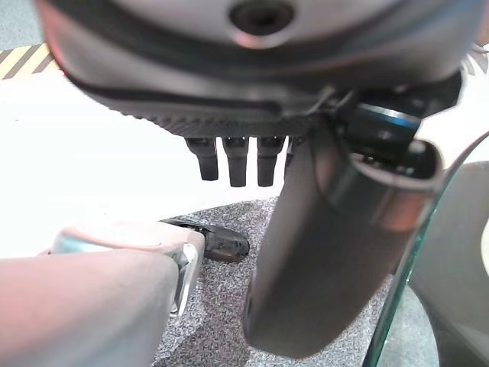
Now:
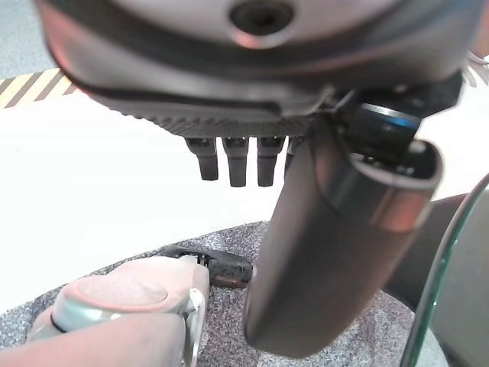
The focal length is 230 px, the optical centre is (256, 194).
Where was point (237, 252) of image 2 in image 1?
[233, 228]
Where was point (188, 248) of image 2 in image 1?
[186, 221]
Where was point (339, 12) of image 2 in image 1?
on the gripper
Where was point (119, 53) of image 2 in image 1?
on the gripper
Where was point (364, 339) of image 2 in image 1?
hidden
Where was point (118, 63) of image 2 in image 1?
on the gripper
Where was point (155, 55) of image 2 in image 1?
on the gripper
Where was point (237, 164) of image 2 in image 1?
on the gripper
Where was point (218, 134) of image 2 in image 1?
on the gripper
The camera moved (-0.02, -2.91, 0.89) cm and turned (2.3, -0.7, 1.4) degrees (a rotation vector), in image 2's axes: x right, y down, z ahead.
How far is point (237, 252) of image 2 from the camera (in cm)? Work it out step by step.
Same point in image 1: (233, 228)
Lens distortion: small
With the camera's turn undone = (233, 228) rotated by (-2.3, 0.7, -1.4) degrees = (237, 238)
Shift in y = 238 - 252 = -14 px
Pixels from centre = 238 - 194 = 44 px
Depth = (focal length * move down - pixels from centre * move ahead) / shift = (230 * (-2.91) - 44 * 0.89) / (-14) = (-669.3 - 39.16) / (-14) = -708.46 / (-14) = 50.6 cm
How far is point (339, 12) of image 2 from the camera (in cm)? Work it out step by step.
Same point in image 1: it moves with the camera, so can't triangulate
Depth ≈ 4.2 cm
